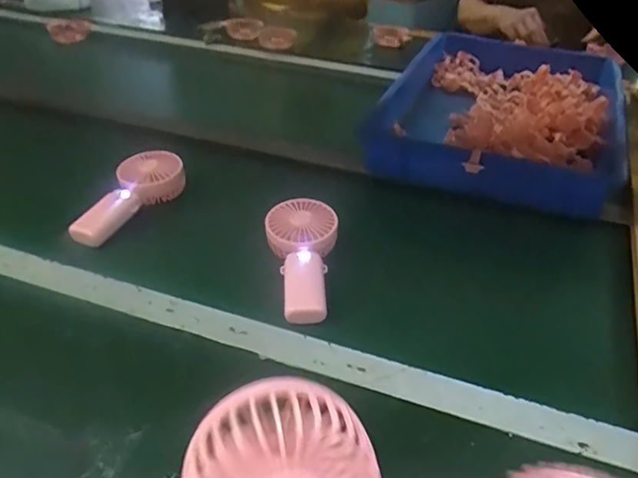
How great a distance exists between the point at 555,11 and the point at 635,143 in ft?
2.127

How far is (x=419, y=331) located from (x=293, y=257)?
0.581 ft

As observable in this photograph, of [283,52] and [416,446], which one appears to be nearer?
[416,446]

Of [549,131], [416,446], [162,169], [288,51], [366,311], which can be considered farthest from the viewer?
[288,51]

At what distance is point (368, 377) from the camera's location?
491 millimetres

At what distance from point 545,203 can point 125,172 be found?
565 millimetres

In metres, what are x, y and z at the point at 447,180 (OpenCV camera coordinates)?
(0.167, -0.077, 0.677)

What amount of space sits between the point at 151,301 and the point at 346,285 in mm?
224

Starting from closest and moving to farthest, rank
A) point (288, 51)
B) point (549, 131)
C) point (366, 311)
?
point (366, 311) → point (549, 131) → point (288, 51)

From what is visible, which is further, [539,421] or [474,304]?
[474,304]

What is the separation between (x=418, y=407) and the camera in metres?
0.462

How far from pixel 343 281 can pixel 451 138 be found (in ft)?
1.071

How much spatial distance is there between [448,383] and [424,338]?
0.463 ft

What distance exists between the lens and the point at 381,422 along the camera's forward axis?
1.500ft

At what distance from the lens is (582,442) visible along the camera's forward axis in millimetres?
433

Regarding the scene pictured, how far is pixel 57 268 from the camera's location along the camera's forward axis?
1.978ft

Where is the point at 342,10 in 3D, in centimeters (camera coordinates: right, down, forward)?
(6.3, -59.1, 136.7)

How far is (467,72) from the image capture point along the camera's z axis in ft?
3.434

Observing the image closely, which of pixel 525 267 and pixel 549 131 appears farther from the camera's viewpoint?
pixel 549 131

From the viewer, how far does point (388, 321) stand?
62.3cm

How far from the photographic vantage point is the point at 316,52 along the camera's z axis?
1.329 metres

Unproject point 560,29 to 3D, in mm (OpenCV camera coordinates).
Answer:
(623, -540, 1334)

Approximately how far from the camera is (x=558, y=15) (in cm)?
132.3
